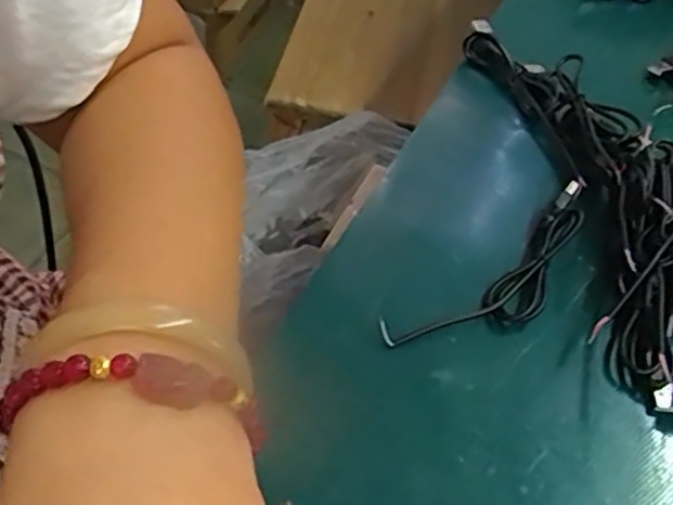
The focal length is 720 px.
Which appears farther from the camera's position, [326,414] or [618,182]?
[618,182]

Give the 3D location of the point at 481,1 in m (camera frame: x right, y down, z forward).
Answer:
(0.185, -0.320, 0.918)

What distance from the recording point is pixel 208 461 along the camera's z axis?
162mm

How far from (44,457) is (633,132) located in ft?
1.163

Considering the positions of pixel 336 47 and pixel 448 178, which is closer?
pixel 448 178

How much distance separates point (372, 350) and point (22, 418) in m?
0.177

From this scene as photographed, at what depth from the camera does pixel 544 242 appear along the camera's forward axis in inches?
14.20

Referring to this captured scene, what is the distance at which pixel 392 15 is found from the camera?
2.991 feet

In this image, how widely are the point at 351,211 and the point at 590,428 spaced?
190 millimetres

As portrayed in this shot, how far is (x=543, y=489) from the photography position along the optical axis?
287mm

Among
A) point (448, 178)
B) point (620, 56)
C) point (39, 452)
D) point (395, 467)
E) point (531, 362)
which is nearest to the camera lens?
point (39, 452)

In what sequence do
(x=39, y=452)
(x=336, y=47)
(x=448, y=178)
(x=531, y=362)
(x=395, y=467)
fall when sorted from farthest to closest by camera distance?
1. (x=336, y=47)
2. (x=448, y=178)
3. (x=531, y=362)
4. (x=395, y=467)
5. (x=39, y=452)

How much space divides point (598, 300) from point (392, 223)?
11.3 centimetres

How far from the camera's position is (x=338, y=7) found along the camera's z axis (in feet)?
3.058

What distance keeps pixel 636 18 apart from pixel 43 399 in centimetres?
52.7

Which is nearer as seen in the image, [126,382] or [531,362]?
[126,382]

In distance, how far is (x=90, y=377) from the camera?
0.535 feet

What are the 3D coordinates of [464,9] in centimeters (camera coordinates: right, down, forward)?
(16.1, -30.5, 90.4)

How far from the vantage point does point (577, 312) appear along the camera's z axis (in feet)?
1.152

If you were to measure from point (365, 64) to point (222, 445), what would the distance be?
2.459ft

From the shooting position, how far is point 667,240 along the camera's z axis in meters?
0.342

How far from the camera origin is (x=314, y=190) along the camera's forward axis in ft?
2.085

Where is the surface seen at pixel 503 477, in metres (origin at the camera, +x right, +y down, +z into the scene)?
(0.067, 0.090, 0.289)
